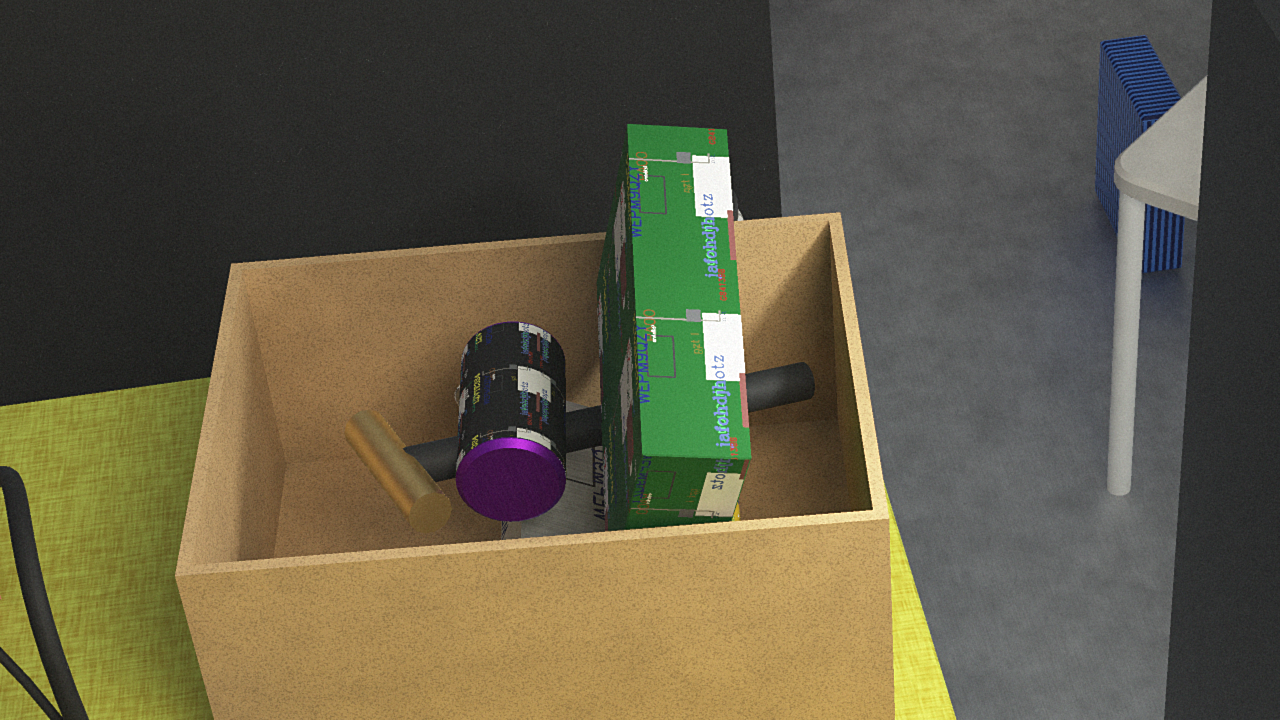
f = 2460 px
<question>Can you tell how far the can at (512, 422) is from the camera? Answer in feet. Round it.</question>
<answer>Approximately 5 ft.</answer>
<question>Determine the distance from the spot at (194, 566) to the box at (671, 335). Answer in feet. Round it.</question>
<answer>Roughly 1 ft.</answer>
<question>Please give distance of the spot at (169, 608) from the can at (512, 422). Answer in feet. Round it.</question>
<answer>About 1 ft.</answer>
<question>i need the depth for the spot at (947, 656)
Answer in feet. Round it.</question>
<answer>9 ft or so.</answer>
